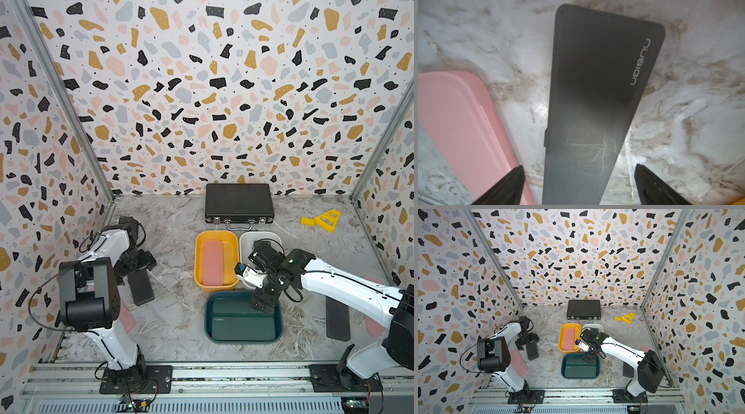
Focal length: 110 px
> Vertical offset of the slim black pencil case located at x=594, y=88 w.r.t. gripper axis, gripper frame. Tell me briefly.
6 centimeters up in the wrist view.
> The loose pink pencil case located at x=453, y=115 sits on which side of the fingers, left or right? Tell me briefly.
Easy: left.
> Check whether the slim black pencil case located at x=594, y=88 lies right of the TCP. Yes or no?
Yes
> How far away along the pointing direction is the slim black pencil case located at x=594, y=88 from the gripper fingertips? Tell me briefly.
Approx. 2 centimeters.
